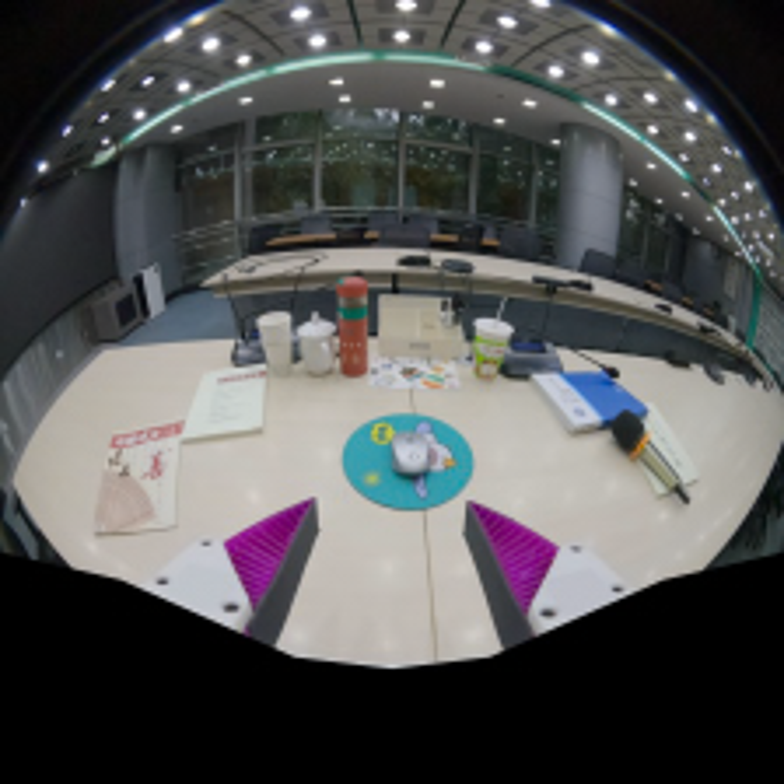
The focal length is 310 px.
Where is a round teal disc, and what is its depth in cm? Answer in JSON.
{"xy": [369, 453], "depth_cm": 51.4}
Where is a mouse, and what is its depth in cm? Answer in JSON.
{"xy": [411, 449], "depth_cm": 47.9}
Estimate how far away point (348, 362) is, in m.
0.700
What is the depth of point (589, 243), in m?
3.144
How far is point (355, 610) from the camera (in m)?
0.292
